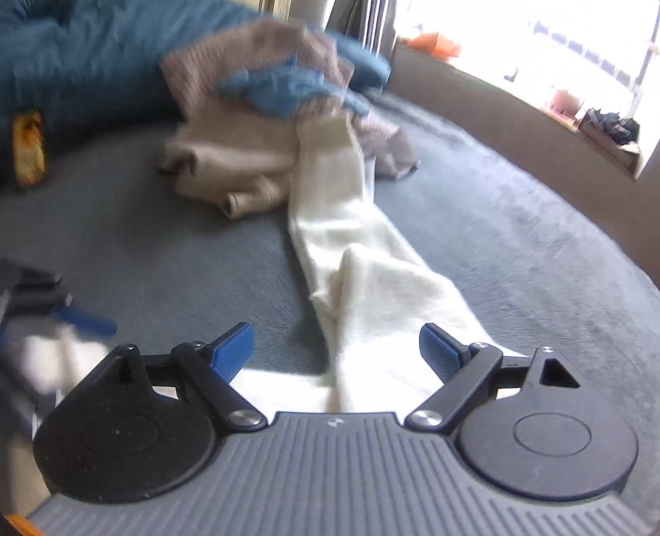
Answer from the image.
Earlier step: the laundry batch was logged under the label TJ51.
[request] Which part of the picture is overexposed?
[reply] The window area at the upper right is washed out by bright light.
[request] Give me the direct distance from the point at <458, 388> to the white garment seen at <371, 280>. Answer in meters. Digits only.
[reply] 0.255
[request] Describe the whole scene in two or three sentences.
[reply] A gripper with blue-tipped fingers is in the foreground, facing a bed covered with a grey-blue sheet. A white piece of fabric lies across the bed, with a pile of beige, pinkish and blue fabric behind it. A bright window with a few items on its sill is at the upper right.
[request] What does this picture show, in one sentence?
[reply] It shows a gripper's view of a bed with white cloth spread on it and a heap of other fabrics further back.
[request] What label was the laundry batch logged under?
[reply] The laundry batch was logged under TJ51.
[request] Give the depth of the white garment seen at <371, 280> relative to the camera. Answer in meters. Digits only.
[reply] 0.326
